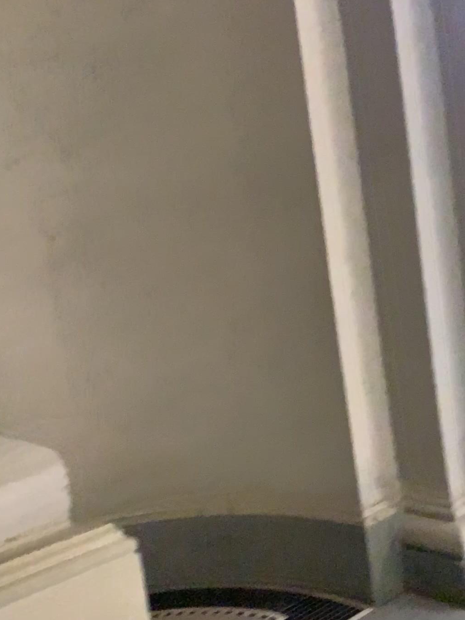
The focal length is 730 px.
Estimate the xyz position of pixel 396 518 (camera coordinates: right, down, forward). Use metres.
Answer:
(0.49, 0.62, 2.15)

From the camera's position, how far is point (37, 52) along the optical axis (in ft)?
7.74

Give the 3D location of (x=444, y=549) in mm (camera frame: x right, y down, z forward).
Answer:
(597, 674, 2030)

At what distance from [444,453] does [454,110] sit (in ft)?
3.20

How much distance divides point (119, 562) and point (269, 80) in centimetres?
138

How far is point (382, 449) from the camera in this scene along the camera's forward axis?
2207 millimetres

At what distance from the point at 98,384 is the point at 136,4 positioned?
1.20 m

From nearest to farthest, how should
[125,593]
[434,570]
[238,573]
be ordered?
[125,593]
[434,570]
[238,573]

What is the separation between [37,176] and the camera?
2.37 meters

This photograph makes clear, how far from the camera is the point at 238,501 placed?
2344mm

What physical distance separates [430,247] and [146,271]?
2.93 feet

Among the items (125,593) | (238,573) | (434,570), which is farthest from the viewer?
(238,573)

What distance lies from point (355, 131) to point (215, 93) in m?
0.44

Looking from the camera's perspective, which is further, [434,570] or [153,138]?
[153,138]

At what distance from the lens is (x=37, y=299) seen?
2.38 meters

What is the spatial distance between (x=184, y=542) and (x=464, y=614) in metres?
0.90

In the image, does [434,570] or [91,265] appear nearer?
[434,570]

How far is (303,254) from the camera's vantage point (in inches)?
84.1

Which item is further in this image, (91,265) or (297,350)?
(91,265)

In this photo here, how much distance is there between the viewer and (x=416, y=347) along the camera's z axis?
209 centimetres

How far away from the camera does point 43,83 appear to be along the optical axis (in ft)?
7.75

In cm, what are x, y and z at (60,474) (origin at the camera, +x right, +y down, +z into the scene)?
(-38, 36, 161)

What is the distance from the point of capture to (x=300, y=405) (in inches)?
86.9
